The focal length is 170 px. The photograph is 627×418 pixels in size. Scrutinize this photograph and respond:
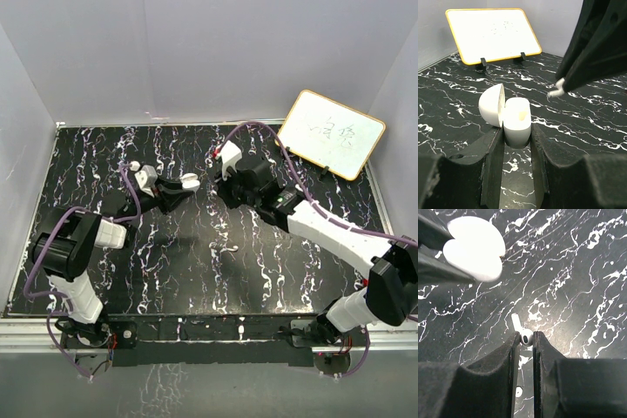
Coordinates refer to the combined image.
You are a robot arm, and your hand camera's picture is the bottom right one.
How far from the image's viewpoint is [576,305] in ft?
1.07

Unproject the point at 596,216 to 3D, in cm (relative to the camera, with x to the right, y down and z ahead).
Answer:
(15.8, -20.9, 35.5)

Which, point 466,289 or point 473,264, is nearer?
point 473,264

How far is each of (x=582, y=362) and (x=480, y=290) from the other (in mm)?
324

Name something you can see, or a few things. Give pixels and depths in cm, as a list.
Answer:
- white earbud [526, 337]: 14.4 cm
- case [475, 248]: 14.8 cm

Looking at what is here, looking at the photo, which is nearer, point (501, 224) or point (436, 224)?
point (436, 224)

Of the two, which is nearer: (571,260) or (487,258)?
(487,258)

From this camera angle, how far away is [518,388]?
0.31 metres

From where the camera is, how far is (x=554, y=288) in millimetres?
334

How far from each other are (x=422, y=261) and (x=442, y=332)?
21.5 cm

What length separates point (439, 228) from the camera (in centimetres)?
14.7

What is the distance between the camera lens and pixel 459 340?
326 mm

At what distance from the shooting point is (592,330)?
318 mm

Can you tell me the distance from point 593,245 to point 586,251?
22 millimetres

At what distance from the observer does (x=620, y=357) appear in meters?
0.31

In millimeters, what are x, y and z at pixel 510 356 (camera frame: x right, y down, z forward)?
(-6, 22, 89)

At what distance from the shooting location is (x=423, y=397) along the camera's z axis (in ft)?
0.10
